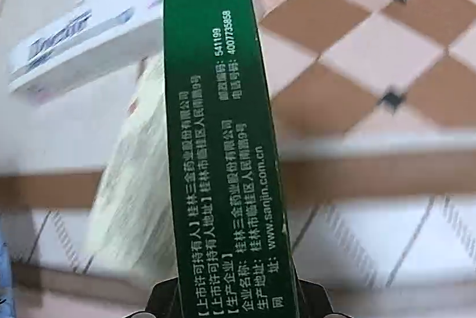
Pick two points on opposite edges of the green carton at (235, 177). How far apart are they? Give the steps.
Real size: about 2.3 cm
Opposite edges: (170, 184), (278, 173)
Size in the image = sqrt((278 - 170)^2 + (184 - 173)^2) = 109 px
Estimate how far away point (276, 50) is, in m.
0.209
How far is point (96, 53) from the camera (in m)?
0.222
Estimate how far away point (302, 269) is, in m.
0.186
